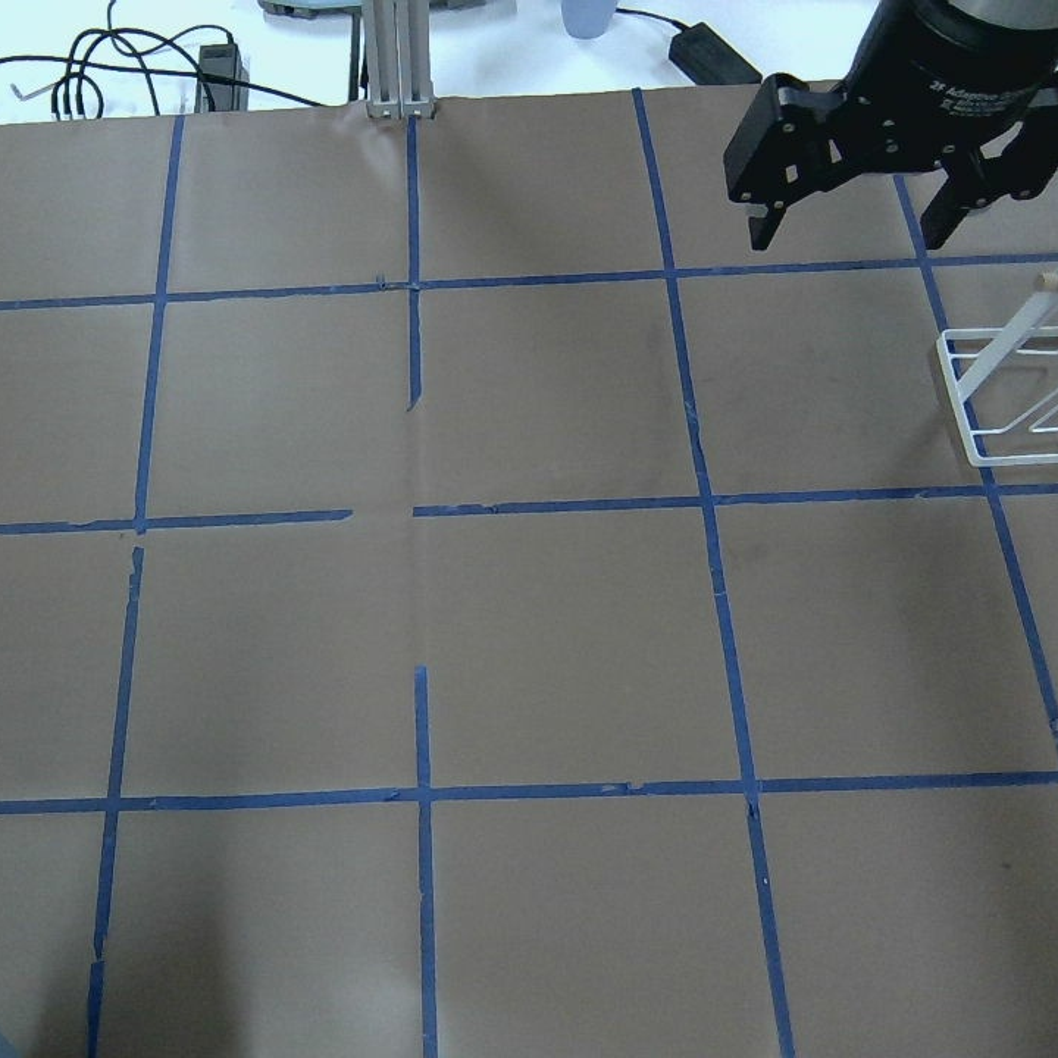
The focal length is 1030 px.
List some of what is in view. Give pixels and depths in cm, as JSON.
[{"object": "black power adapter", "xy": [698, 52], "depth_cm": 116.4}]
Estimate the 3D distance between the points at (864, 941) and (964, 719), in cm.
19.0
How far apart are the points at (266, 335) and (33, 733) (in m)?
0.411
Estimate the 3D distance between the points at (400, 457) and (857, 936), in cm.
51.0
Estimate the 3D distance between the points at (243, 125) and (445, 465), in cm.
46.3
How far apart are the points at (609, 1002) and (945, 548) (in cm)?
45.4
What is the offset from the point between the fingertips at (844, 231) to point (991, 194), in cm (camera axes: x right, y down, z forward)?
5.0, -0.3, -5.1
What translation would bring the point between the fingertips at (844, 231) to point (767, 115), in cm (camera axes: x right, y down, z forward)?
-7.2, -2.8, -8.5
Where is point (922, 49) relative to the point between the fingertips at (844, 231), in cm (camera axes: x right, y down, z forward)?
-3.5, -2.8, -15.1
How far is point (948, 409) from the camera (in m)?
0.897
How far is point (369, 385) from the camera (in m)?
0.942
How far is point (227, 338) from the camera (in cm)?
97.1
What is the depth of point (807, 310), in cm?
94.5
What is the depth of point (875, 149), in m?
0.467
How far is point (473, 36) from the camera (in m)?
1.224
